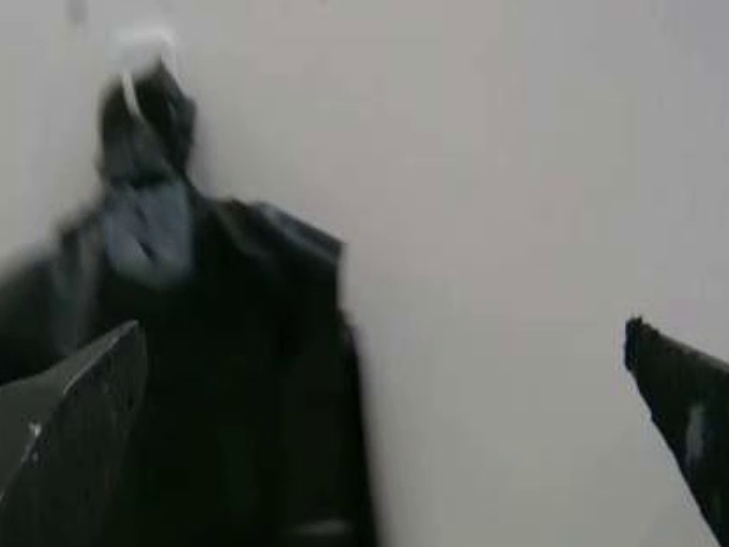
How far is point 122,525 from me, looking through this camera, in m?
~0.438 m
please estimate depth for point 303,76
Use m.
~0.440 m
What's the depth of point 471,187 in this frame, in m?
~0.445 m
